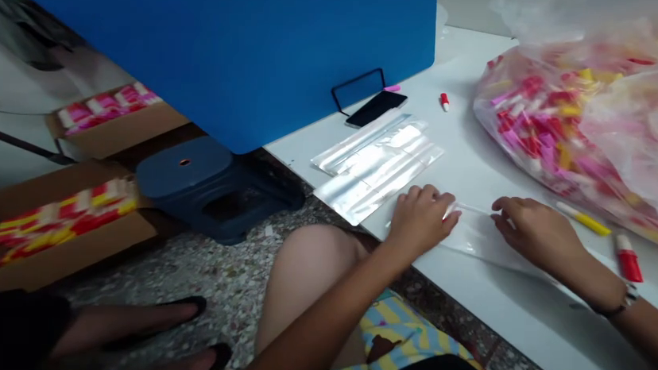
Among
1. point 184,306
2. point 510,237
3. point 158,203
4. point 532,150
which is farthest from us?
point 184,306

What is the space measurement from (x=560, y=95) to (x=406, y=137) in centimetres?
26.3

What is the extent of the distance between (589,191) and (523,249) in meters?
0.161

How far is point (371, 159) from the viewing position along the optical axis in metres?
0.432

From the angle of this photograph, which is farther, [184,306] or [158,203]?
[184,306]

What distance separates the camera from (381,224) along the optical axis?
0.404m

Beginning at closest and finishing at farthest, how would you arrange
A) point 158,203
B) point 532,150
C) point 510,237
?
point 510,237
point 532,150
point 158,203

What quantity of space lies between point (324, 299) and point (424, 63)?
68.2 centimetres

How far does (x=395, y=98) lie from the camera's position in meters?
0.555

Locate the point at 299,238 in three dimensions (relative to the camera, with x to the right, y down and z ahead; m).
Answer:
(-0.036, 0.098, 0.418)

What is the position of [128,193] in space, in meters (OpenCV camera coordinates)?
(-0.714, 0.019, 1.203)

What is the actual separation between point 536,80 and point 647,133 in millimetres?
180

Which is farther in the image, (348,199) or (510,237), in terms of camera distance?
(348,199)

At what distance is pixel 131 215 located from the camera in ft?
3.728

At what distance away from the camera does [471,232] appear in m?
0.349

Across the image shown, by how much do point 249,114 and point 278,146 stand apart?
0.341 feet

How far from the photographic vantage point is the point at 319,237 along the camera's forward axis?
416mm

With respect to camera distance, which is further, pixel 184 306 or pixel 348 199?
pixel 184 306

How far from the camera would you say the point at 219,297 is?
115.6 centimetres

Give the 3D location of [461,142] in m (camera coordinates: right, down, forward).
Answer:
(0.259, -0.107, 0.441)

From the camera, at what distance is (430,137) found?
0.465m

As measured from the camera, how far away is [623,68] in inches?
8.92

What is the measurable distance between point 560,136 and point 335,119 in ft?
1.451
